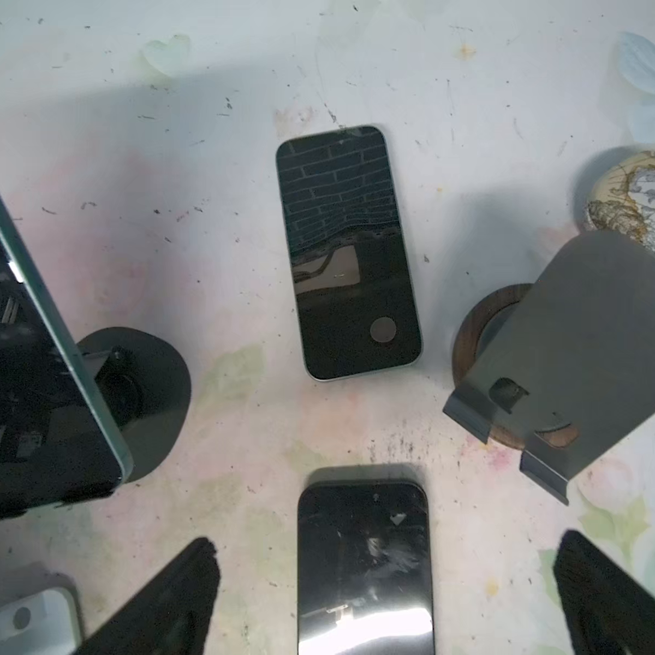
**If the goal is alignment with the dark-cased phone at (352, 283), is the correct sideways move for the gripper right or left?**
Left

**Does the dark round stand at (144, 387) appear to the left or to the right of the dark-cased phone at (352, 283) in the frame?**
Left

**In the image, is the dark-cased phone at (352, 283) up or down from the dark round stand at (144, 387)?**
Up

